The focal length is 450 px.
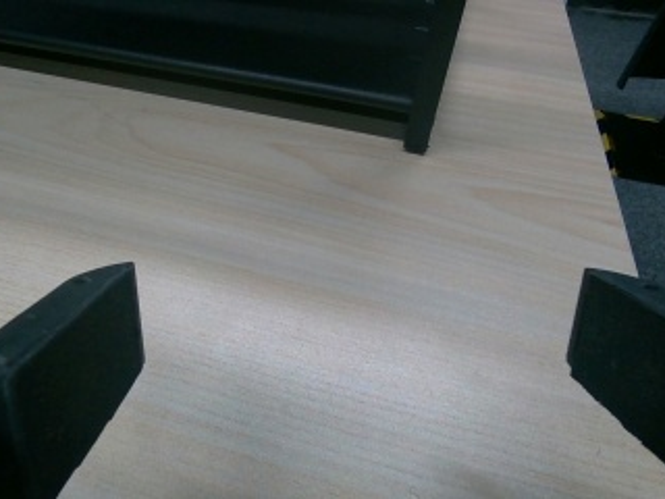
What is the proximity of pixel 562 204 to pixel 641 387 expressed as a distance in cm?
22.5

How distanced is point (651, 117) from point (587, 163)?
160.0cm

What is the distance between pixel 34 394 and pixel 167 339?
0.14 metres

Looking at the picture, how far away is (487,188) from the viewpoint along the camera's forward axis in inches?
11.30

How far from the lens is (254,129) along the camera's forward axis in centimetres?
31.1

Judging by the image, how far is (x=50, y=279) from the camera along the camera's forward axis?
0.21 m

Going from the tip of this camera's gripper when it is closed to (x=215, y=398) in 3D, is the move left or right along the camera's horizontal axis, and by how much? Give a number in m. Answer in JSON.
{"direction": "left", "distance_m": 0.052}

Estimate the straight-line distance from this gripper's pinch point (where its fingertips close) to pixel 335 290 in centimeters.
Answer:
11.2

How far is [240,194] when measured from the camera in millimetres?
265

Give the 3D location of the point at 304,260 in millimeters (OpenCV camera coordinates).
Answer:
(-15, 6, 234)

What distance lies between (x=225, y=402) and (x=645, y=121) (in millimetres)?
1770

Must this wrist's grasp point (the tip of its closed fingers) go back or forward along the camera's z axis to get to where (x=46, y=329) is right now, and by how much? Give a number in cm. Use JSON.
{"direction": "back", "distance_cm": 5.0}

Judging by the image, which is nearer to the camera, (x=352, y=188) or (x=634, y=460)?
(x=634, y=460)

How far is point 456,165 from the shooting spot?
11.83 inches

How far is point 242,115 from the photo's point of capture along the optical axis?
1.058 feet

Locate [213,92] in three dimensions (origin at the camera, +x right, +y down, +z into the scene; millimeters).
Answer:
(-92, -120, 341)

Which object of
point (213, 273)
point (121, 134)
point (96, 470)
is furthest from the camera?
point (121, 134)

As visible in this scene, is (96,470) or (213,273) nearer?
(96,470)

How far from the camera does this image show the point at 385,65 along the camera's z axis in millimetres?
316

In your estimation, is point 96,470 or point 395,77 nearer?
point 96,470

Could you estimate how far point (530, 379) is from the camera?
0.654ft

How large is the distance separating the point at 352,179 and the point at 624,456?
0.623 ft

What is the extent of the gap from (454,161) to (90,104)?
26.0 centimetres

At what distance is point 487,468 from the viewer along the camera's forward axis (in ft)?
0.56

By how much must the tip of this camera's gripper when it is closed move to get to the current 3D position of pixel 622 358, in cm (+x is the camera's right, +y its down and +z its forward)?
(4.9, 1.4, -2.8)

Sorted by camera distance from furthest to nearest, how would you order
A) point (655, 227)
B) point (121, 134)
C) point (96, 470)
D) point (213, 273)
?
point (655, 227), point (121, 134), point (213, 273), point (96, 470)

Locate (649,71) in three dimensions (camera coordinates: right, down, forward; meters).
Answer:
(0.814, -0.458, 1.191)
